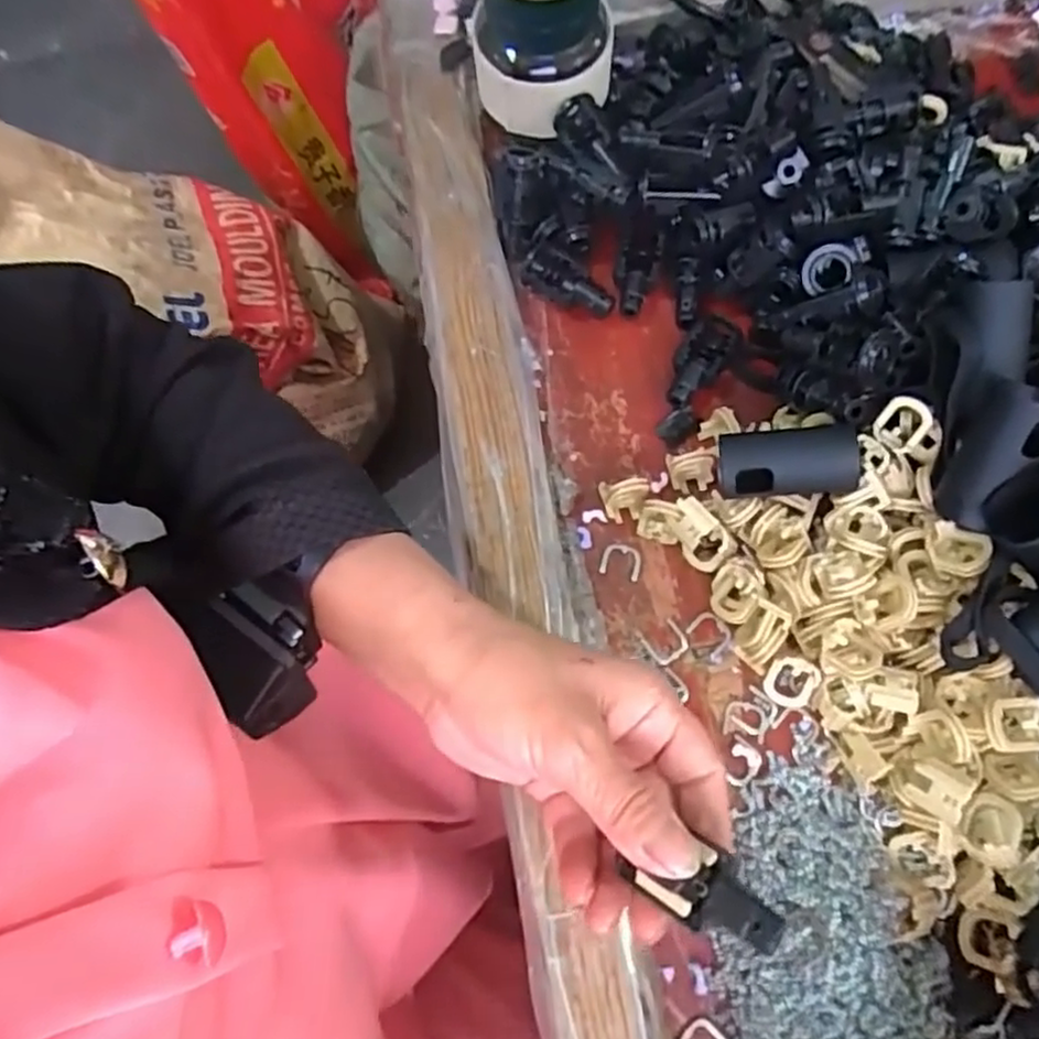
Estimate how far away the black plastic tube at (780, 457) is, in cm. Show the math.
Edge pixels: (717, 463), (860, 458)
Actual size ≈ 6.6 cm
Apparent size = √((860 − 717)² + (463 − 458)²) = 143 px
Focal length ≈ 750 px
Depth = focal length × actual size / apparent size = 750 × 6.6 / 143 = 34.6 cm
